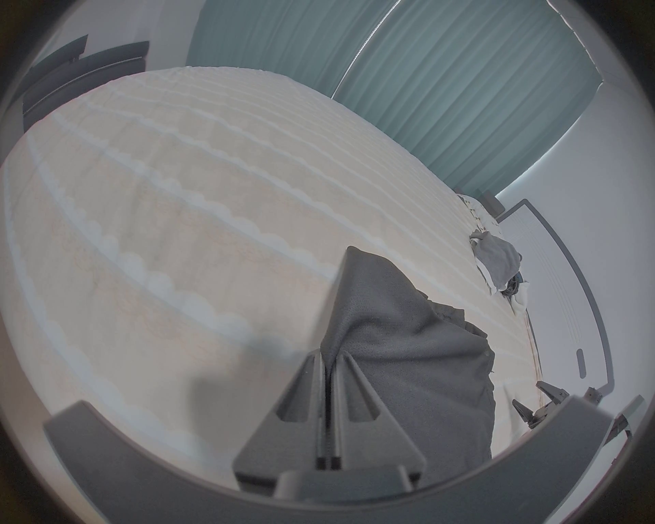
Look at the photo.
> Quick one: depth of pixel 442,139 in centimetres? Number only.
110.2
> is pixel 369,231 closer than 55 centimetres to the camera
yes
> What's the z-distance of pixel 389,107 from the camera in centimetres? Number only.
105.4
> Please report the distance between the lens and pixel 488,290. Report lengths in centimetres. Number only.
40.1
